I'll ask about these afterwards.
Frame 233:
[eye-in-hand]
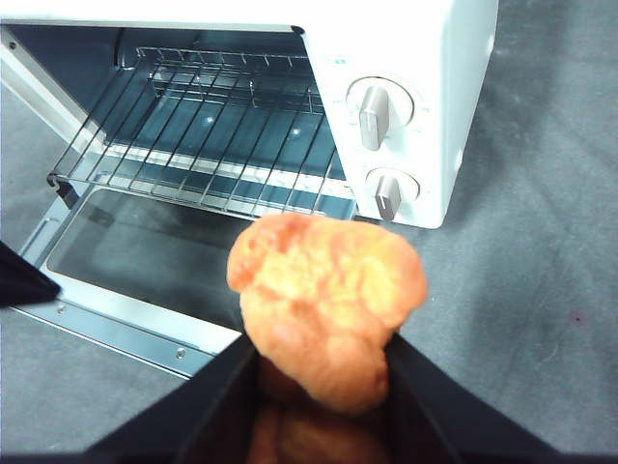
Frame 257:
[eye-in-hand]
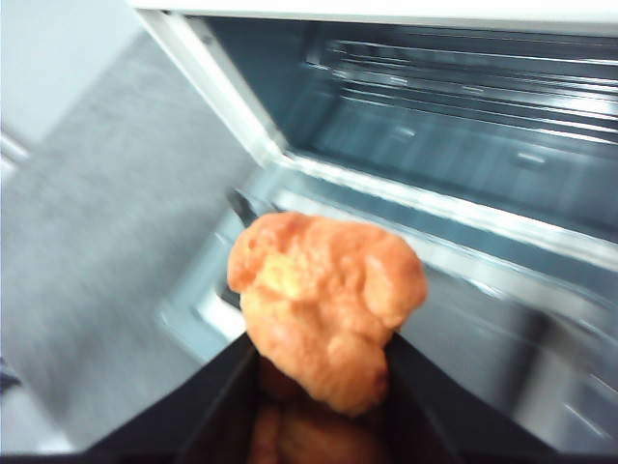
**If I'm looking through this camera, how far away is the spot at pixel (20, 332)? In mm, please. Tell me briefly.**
Approximately 479 millimeters.

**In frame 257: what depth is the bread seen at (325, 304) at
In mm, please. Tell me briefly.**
Roughly 97 millimeters.

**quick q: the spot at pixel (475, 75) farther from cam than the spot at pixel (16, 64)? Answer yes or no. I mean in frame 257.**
No

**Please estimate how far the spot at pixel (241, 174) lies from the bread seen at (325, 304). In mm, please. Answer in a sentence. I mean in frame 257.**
My estimate is 382 millimeters.

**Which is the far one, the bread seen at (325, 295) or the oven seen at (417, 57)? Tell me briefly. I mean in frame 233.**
Looks like the oven.

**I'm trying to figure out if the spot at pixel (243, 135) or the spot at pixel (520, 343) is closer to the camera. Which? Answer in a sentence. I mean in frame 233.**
That's the spot at pixel (520, 343).

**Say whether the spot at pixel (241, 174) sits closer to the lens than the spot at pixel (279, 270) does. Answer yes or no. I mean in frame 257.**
No

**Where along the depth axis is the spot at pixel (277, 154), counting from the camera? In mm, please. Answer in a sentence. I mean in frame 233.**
It's 404 millimeters away.

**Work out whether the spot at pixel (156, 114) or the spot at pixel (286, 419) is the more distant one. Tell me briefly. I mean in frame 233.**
The spot at pixel (156, 114), I'd say.

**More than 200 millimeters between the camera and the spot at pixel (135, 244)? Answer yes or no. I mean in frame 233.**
Yes

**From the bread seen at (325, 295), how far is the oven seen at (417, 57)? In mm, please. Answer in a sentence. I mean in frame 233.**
It's about 143 millimeters.

